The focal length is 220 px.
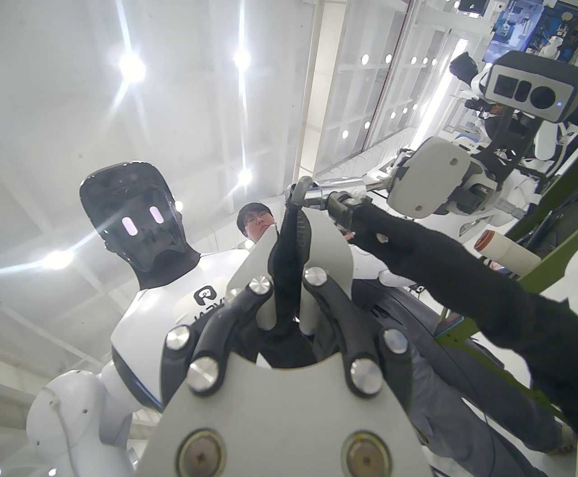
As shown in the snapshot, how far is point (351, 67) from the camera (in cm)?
503.1

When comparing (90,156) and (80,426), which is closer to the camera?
(80,426)

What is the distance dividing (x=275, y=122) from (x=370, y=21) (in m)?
3.186

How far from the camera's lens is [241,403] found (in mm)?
53

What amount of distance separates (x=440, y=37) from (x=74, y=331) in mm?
11348

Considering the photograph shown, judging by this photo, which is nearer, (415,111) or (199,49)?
(199,49)

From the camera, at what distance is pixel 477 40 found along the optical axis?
4.722 meters

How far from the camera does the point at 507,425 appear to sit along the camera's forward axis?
0.633 meters

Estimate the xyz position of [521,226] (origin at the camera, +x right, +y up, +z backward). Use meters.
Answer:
(0.787, 0.010, -0.685)

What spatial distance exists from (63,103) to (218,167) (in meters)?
2.468

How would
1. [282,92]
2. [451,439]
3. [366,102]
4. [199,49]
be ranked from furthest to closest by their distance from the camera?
[366,102] > [282,92] > [199,49] > [451,439]

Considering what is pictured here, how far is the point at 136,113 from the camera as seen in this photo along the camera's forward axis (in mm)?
3142

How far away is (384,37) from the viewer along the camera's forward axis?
515.2 centimetres

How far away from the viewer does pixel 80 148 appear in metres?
2.920

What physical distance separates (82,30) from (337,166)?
604.6 cm

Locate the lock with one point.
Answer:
(339, 185)

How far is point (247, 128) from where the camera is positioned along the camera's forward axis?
4411 millimetres

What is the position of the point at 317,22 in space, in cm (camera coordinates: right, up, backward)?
(54.7, 403.7, -401.3)
